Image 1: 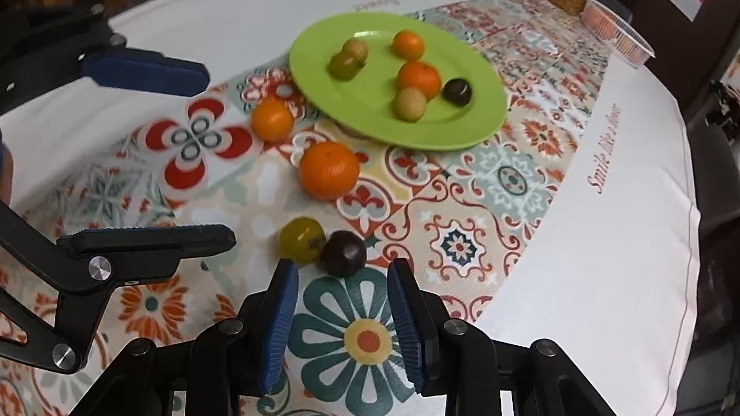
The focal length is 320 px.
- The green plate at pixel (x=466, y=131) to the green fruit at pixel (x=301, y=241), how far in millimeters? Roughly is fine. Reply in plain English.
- Looks like 165 mm.
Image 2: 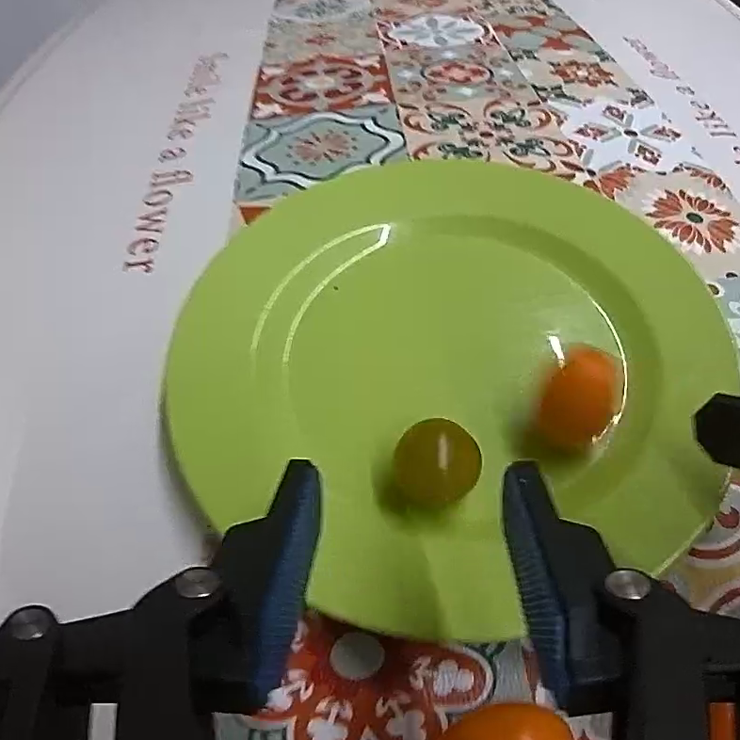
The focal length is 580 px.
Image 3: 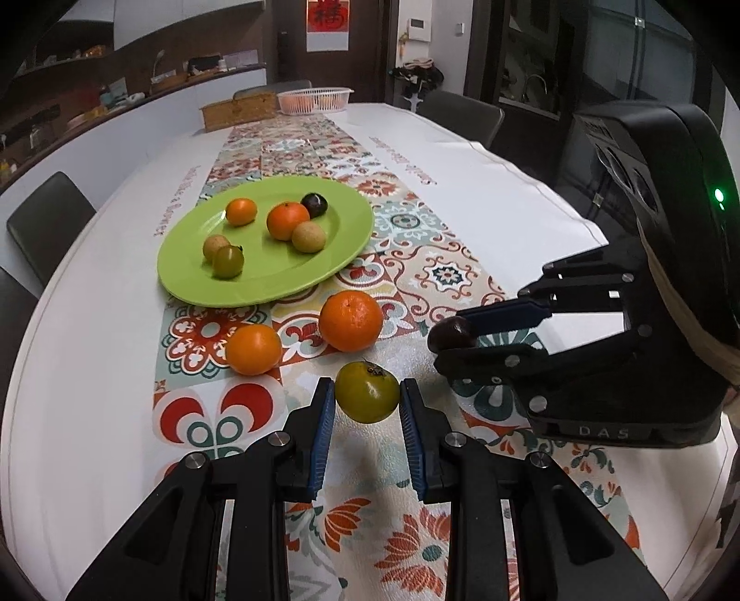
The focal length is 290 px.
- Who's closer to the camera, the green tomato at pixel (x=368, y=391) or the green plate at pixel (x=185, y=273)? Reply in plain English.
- It looks like the green tomato is nearer.
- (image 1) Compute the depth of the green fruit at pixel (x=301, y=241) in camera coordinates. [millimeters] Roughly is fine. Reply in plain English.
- Roughly 177 mm.
